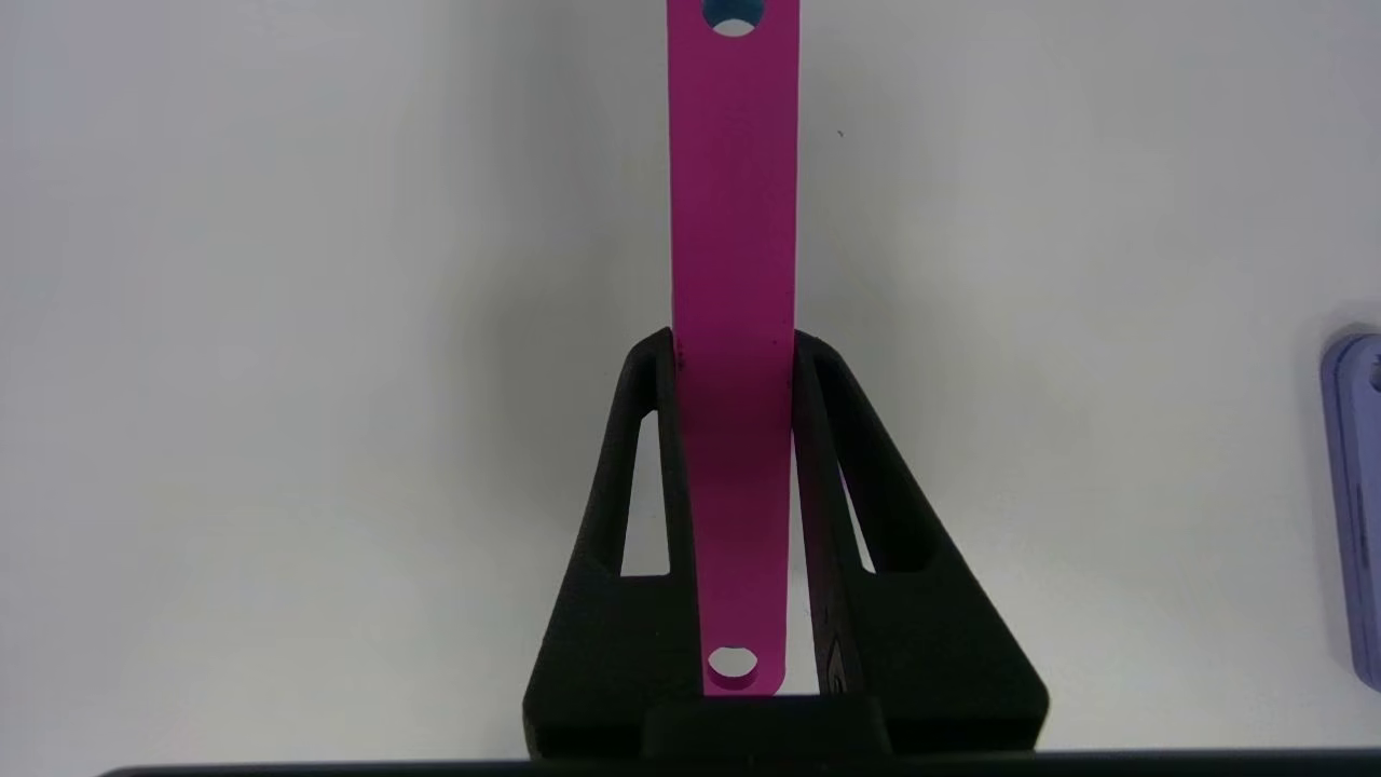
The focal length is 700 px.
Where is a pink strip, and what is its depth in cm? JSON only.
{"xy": [734, 217], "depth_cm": 10.9}
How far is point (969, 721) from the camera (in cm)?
6.3
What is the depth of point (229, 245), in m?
0.168
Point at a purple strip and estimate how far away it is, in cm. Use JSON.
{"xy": [1358, 507], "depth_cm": 15.9}
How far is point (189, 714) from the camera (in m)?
0.175
